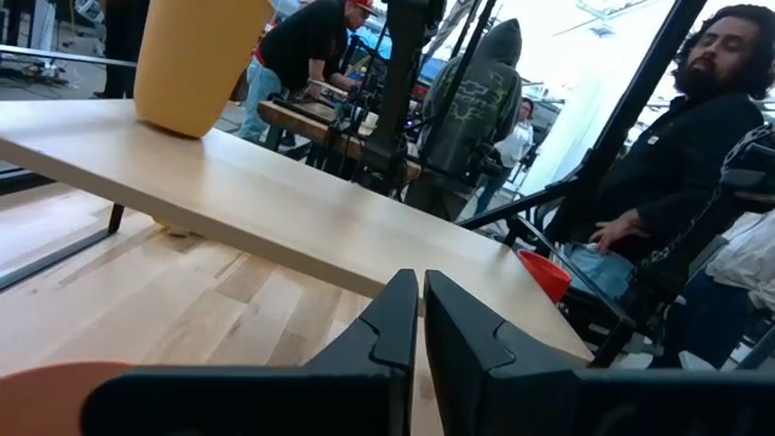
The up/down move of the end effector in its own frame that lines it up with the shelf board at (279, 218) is 3.1cm down.
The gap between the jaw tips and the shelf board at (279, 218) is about 17.1cm.
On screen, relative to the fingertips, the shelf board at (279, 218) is higher.
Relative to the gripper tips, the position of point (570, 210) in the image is higher.
